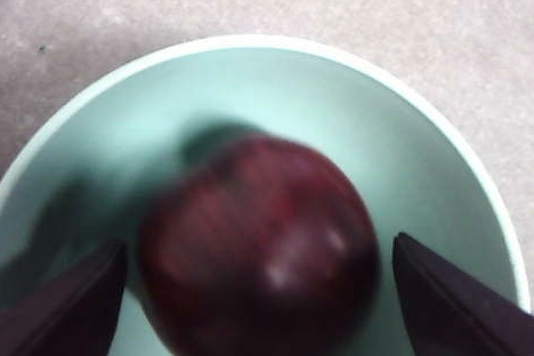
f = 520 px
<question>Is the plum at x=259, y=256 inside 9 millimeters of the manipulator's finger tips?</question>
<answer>no</answer>
